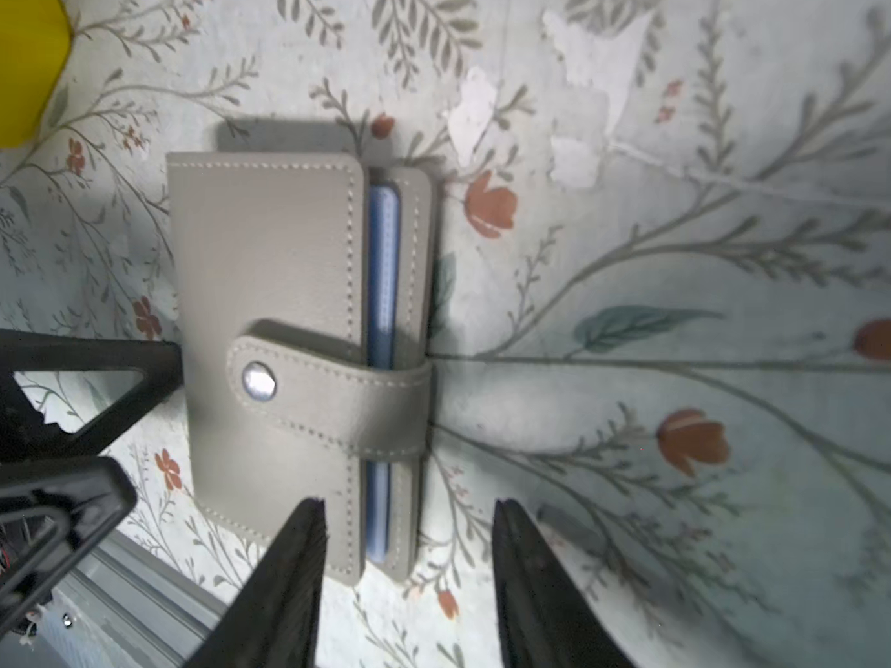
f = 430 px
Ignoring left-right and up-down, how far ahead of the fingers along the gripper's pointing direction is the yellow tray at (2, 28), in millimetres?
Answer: 109 mm or so.
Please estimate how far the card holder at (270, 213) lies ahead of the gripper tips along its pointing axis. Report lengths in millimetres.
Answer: That'd be 38 mm.
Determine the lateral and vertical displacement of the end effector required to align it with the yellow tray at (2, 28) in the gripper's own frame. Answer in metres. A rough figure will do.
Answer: The gripper should go 0.14 m to the left and 0.09 m up.
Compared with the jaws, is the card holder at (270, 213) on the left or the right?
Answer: The answer is left.
